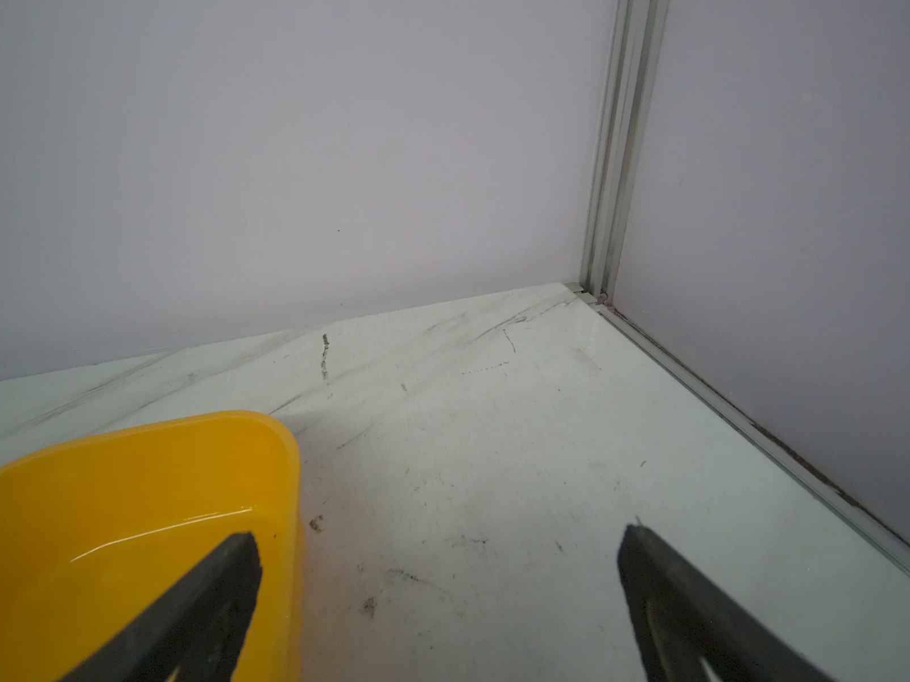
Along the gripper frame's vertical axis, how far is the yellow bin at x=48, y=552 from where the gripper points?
Down by 9.5 centimeters
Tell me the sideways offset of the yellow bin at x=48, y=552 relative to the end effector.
Left by 19.5 centimeters
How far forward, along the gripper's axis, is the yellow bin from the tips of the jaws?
About 6.7 centimeters
